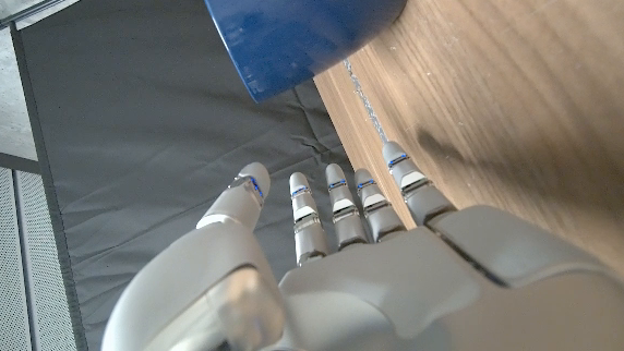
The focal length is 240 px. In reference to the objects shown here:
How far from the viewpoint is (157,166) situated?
64.2 cm

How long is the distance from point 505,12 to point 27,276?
5.798ft

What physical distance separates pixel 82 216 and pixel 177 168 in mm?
309

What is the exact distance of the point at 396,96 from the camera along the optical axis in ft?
0.69

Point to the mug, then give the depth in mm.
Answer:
(302,28), 126 mm

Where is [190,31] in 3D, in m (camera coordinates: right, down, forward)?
(-0.335, -0.364, 0.679)

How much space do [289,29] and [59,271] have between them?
1.73m

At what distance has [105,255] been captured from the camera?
0.63 m

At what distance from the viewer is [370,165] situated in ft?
1.26

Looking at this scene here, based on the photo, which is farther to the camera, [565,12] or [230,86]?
[230,86]

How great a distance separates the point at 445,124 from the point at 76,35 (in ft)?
3.42

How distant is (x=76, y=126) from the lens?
0.69 meters

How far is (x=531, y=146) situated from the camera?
10.5 cm

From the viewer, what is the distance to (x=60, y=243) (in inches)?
25.81

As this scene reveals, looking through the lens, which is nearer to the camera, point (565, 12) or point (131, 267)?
point (565, 12)

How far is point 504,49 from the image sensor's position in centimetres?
10.1

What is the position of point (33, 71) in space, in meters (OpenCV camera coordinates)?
(-0.858, -0.293, 0.742)

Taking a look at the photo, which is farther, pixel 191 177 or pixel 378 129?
pixel 191 177
